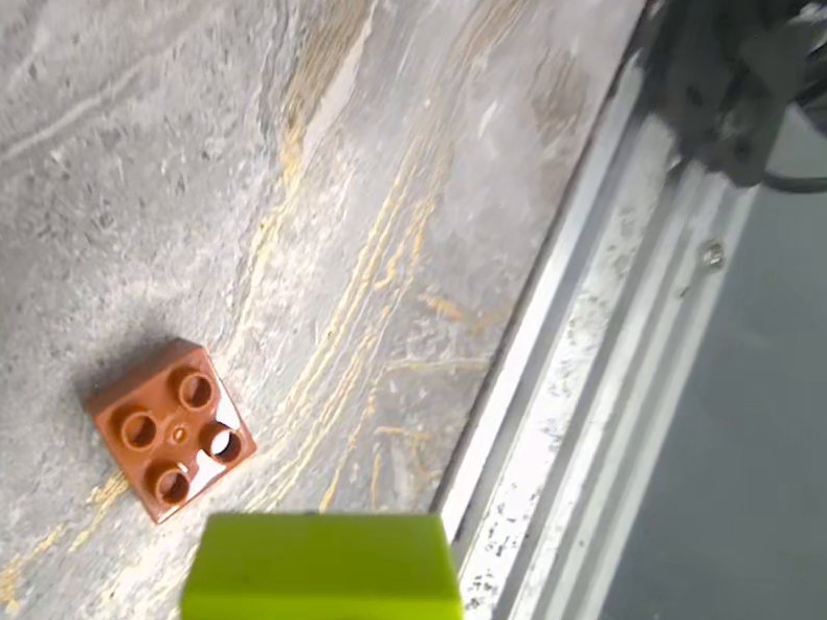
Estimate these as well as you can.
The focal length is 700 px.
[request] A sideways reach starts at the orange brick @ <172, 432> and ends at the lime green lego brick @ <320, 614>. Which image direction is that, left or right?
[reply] right
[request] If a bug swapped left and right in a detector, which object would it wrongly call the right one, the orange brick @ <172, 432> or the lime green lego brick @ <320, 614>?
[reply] the orange brick
